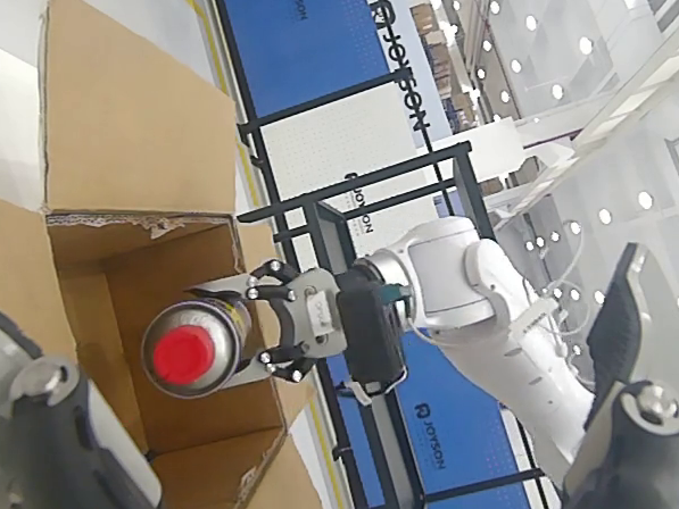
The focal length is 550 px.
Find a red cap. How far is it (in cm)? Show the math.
Pixel: (185, 349)
Opposite edges: (152, 354), (214, 354)
Size in the image = 214 - 152 = 62 px
Actual size ≈ 3.7 cm
Depth = focal length * actual size / size in the image = 550 * 3.7 / 62 = 32.8 cm
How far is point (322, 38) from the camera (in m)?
3.492
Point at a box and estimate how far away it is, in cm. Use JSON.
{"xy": [134, 219], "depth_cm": 37.4}
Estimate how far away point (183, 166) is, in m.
0.448
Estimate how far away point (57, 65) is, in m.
0.289
